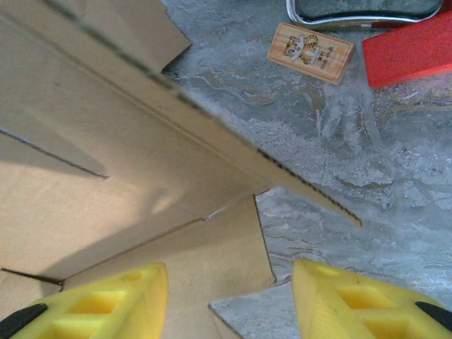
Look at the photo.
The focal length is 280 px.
The lateral correction needed for the red block is to the right.
In the gripper frame, the vertical correction needed to align with the cardboard box at (123, 178) is 2.3 cm up.
To point right at the wooden tag, I need to shift 6.9 cm to the right and 6.2 cm up.
